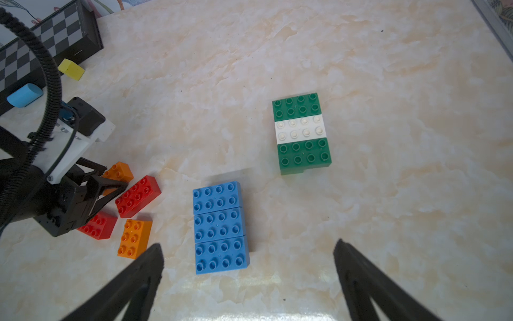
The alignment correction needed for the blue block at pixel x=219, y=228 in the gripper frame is 4.2 centimeters left and 9.0 centimeters down.
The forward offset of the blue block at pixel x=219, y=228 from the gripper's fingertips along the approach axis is 10.2 centimeters.
